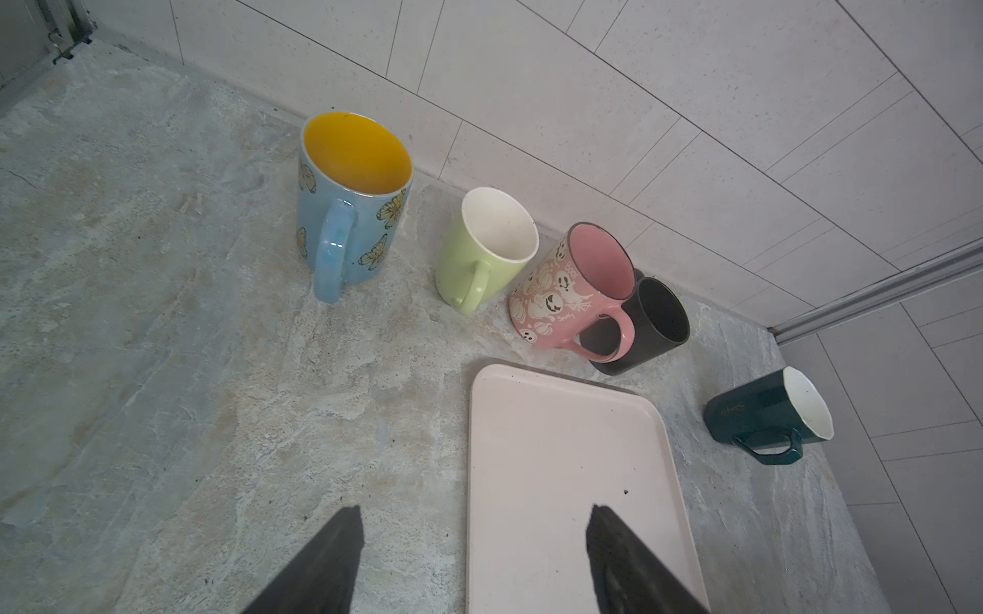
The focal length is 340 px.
Which one, the light green mug at (499, 231) or the black mug at (663, 308), is not the rightmost of the two?
the light green mug
If you trim the photo inward from its right edge, which gets cut off first, the pink mug at (578, 288) or the blue butterfly mug at (356, 167)?
the pink mug
Is it wrong to say that the black mug at (663, 308) sits right of the blue butterfly mug at (356, 167) from the camera's point of view?
no
Suppose you tipped the photo onto its side so its top edge faced right. Which of the pink mug at (578, 288) or the blue butterfly mug at (356, 167) would sit nearer the right edge?
the blue butterfly mug
